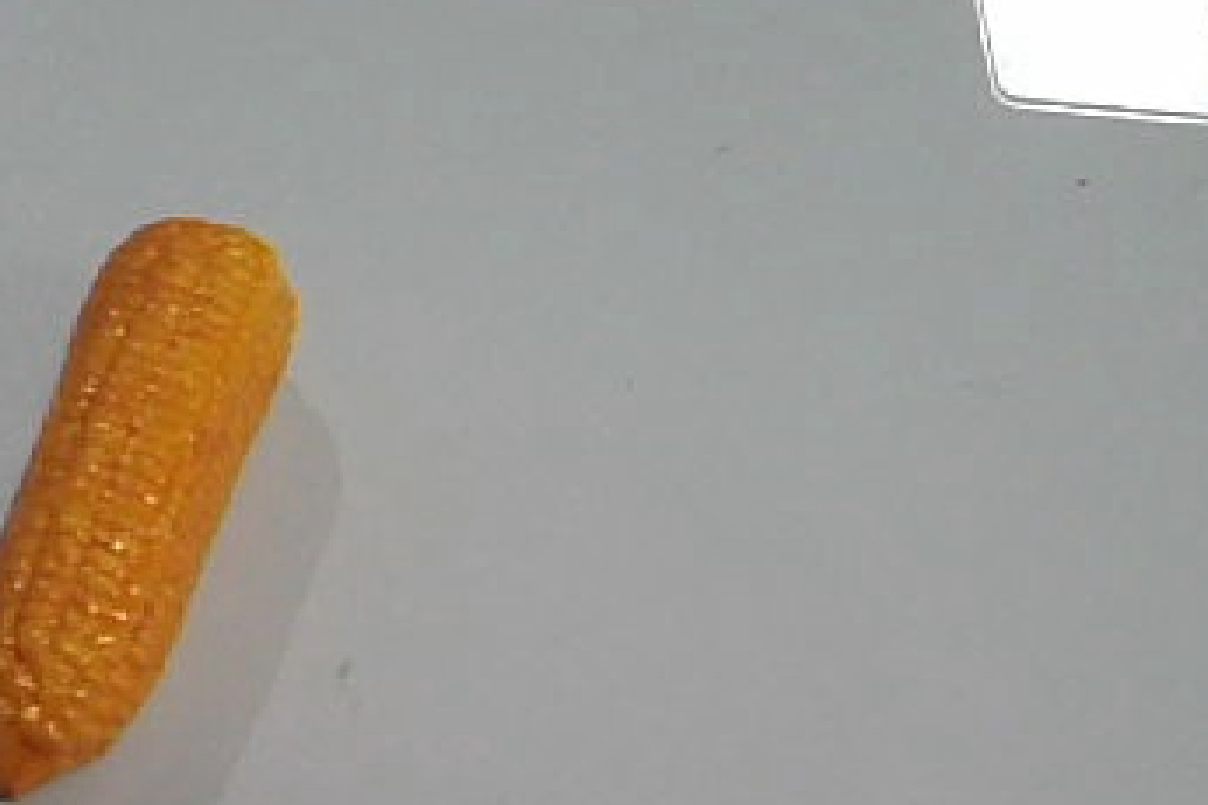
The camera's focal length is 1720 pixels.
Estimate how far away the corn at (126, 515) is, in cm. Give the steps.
Real size ≈ 3.9 cm
Edge pixels: (27, 475), (209, 548)
Size in pixels = √((209 − 27)² + (548 − 475)²) = 196 px
Distance = focal length × real size ÷ size in pixels = 1720 × 3.9 ÷ 196 = 34.2 cm
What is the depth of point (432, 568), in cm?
38.9
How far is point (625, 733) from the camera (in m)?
0.374
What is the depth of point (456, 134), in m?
0.453
